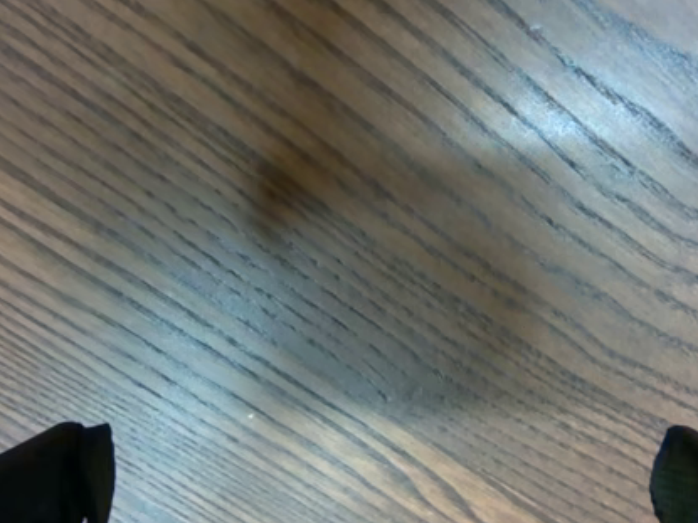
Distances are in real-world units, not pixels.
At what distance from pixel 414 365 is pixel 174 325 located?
2.52 inches

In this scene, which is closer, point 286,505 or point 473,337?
point 473,337

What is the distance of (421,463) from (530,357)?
0.044 meters

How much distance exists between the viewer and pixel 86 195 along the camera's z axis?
13.4 cm

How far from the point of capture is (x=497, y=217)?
0.417 feet

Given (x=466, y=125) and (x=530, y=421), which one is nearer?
(x=466, y=125)

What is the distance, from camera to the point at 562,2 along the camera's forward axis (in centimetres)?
11.0

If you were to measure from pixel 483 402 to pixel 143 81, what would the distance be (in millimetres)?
115

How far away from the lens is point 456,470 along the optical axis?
0.153m

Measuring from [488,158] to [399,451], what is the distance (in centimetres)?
8.4

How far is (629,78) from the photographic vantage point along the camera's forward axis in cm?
11.4

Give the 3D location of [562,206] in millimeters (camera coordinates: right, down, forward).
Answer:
(49, -13, 125)

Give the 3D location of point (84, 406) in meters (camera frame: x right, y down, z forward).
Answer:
(-0.075, 0.041, 0.157)

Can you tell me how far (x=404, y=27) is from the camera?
0.115 metres

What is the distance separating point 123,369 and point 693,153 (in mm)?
152

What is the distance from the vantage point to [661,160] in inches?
4.70

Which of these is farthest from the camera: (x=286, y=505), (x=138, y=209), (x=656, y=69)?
(x=286, y=505)

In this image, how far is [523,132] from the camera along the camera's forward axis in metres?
0.120

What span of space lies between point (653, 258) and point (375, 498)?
10.1 centimetres

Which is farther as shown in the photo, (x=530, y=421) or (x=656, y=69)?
(x=530, y=421)

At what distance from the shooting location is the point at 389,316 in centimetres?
13.8

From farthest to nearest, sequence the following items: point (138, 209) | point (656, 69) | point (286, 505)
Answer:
point (286, 505) > point (138, 209) > point (656, 69)

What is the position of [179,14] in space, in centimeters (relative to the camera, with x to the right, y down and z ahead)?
(-3.6, -5.3, 11.8)
